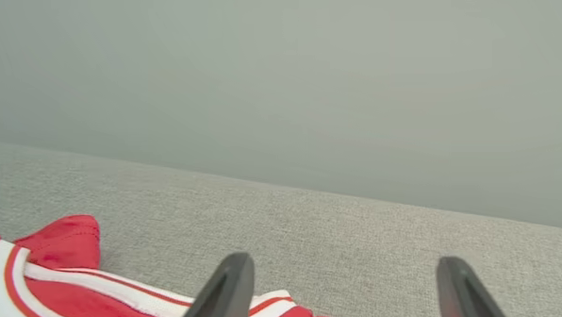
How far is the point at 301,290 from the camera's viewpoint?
0.886 feet

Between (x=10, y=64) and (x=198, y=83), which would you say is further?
(x=10, y=64)

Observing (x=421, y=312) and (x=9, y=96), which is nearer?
(x=421, y=312)

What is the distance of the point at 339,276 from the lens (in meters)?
0.282

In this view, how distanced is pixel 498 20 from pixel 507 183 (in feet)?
0.614

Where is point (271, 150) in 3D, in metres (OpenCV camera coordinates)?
(-0.012, -0.009, 0.616)

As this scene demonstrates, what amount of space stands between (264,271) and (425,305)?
0.101 metres

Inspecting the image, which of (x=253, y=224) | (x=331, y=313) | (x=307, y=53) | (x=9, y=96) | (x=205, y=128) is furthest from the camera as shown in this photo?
(x=9, y=96)

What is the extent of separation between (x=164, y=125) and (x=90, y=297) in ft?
1.460

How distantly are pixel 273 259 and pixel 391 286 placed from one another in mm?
77

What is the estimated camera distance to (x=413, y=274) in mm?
289

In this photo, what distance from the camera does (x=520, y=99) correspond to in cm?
49.0

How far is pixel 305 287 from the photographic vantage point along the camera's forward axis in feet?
0.892

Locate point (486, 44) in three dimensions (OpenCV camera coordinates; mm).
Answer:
(211, -117, 479)

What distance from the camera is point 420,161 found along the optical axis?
55.6cm

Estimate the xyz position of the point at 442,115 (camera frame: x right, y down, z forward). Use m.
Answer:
(0.184, -0.049, 0.525)

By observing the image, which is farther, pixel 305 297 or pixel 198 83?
pixel 198 83

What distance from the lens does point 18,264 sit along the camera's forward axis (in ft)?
0.764

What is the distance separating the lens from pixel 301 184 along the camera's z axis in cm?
62.3

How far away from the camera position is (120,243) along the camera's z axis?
0.304 meters

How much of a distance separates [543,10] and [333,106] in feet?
0.782

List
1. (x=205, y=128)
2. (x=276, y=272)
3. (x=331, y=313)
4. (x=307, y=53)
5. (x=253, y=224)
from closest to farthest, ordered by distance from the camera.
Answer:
(x=331, y=313), (x=276, y=272), (x=253, y=224), (x=307, y=53), (x=205, y=128)
